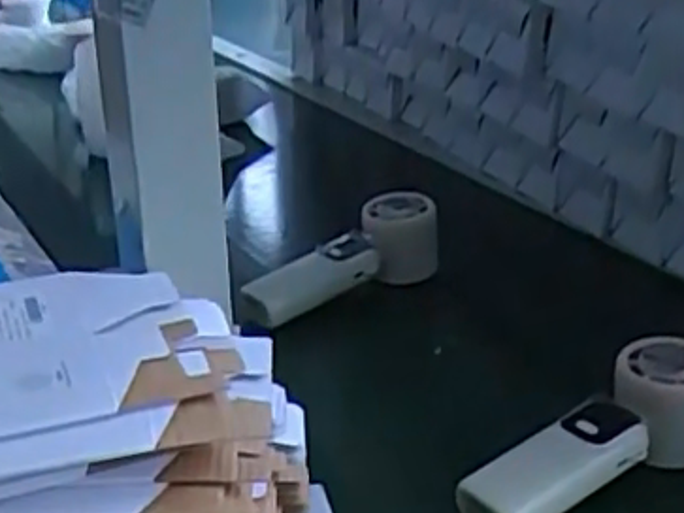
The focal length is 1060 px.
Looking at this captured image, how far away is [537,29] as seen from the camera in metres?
0.882

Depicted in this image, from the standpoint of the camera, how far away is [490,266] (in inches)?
32.71

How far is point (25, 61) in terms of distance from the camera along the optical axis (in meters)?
1.548

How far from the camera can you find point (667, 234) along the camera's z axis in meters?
0.823

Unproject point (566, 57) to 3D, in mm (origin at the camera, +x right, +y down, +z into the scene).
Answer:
(182, -161, 872)

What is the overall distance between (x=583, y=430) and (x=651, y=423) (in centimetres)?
5.1

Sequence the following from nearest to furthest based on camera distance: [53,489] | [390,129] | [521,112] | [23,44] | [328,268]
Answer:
[53,489] → [328,268] → [521,112] → [390,129] → [23,44]

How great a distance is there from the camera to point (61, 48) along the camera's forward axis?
1500mm

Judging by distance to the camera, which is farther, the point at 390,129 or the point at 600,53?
the point at 390,129

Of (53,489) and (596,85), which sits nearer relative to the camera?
(53,489)

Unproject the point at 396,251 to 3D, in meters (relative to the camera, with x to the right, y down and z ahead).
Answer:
(0.043, -0.004, 0.828)

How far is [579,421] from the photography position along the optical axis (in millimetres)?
561

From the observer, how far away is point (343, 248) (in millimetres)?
807

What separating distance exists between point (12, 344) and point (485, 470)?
10.11 inches

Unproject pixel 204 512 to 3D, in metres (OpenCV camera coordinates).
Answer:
(-0.048, 0.089, 0.366)

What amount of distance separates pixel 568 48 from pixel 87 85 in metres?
0.570

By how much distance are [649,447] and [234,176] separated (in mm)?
606

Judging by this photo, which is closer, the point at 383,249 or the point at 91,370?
the point at 91,370

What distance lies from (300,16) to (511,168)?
1.844ft

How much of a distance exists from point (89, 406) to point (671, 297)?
1.779 feet

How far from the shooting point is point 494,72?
981mm

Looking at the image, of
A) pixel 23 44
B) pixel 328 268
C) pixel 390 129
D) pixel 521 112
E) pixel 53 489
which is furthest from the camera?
pixel 23 44

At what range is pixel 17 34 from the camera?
1542 millimetres
